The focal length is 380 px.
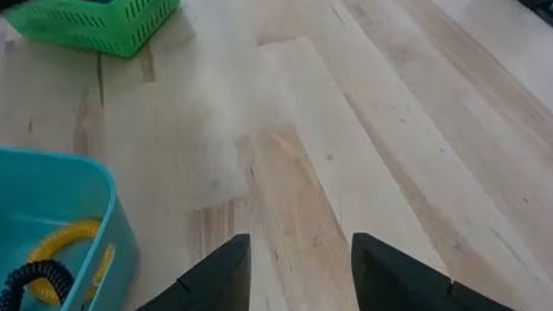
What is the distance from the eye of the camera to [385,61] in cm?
30.3

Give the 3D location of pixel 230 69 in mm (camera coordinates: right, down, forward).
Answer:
(-37, -68, 307)

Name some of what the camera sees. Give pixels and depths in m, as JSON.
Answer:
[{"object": "yellow coil", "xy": [66, 238], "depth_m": 0.212}, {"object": "black coil", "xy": [32, 271], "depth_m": 0.184}]

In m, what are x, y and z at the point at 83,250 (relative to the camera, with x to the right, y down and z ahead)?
(-0.111, 0.055, 0.213)

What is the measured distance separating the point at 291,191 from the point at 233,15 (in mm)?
199

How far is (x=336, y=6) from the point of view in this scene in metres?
0.354

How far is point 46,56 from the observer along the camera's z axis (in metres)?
0.333

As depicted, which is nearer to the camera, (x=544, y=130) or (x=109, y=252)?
(x=109, y=252)

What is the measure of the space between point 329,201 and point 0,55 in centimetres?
32.2

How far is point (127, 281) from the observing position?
194mm

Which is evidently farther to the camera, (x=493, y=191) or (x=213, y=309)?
(x=493, y=191)

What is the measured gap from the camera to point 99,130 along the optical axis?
0.898ft

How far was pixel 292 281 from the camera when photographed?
7.79 inches

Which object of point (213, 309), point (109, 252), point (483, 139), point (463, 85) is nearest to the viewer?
point (213, 309)

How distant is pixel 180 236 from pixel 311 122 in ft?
0.385

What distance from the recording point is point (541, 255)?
0.655 feet

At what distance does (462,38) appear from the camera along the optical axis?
316 millimetres

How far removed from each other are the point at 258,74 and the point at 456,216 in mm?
175
